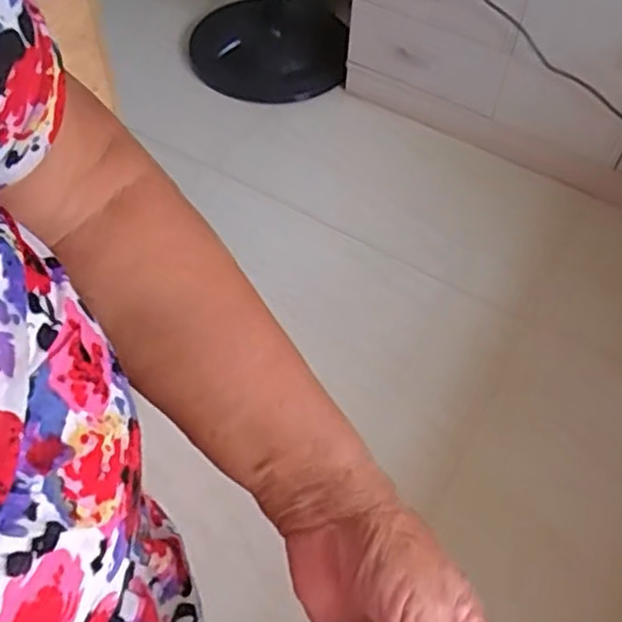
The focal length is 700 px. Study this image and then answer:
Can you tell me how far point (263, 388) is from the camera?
326mm

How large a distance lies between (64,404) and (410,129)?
5.217 feet

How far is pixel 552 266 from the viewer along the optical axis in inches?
59.90

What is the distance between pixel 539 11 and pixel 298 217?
0.662 metres

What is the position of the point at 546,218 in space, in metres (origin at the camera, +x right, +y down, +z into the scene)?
(0.528, -0.209, 1.551)

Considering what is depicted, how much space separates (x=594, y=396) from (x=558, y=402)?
0.084 meters

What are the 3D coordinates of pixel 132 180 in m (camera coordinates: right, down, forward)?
(-0.083, -0.062, 0.327)

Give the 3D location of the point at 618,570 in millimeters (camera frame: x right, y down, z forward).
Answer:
(494, 411, 1169)

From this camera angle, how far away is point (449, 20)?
142.6cm

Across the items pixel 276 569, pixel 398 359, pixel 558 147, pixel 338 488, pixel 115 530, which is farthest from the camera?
pixel 558 147

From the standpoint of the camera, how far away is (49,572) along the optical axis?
208mm

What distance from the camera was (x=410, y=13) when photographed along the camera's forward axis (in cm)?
147.6

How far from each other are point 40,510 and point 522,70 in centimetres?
143.9

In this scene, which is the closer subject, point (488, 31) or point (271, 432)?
point (271, 432)

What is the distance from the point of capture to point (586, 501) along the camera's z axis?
48.82 inches

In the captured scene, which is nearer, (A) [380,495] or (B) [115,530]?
(B) [115,530]

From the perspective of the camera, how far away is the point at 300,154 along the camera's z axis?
1698mm

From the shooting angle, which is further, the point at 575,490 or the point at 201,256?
the point at 575,490

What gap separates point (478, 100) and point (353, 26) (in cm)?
36.2

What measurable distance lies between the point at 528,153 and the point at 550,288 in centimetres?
32.9

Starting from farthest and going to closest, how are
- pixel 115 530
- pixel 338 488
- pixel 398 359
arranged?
pixel 398 359, pixel 338 488, pixel 115 530

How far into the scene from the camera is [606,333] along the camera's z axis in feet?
4.765

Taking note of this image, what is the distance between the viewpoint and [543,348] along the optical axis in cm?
142.1
